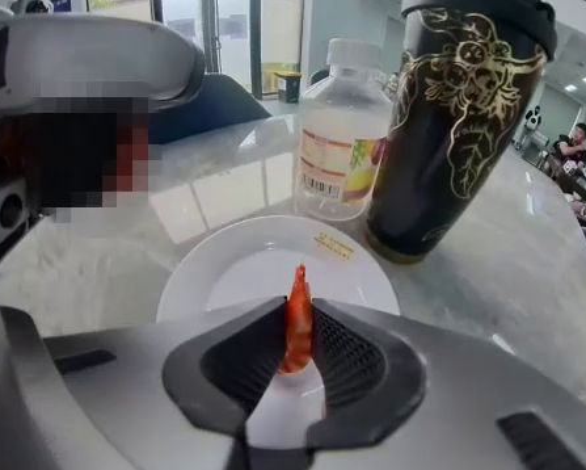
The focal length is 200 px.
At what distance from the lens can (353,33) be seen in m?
2.74

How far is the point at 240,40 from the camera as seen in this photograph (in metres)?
2.28

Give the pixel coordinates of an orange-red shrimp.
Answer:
(299, 322)

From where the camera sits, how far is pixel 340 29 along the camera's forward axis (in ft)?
8.48

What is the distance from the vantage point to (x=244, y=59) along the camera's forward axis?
101.26 inches

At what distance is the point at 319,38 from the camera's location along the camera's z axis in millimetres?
2605

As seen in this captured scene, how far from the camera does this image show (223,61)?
242.4 centimetres

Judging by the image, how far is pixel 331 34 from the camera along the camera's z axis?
2.61 meters

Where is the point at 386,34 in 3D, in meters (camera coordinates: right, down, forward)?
(2.243, -4.761, 3.012)

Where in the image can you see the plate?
(231, 277)

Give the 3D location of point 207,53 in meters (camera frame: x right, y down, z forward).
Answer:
(-1.402, -2.779, 2.194)

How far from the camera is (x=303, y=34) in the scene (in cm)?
257.8
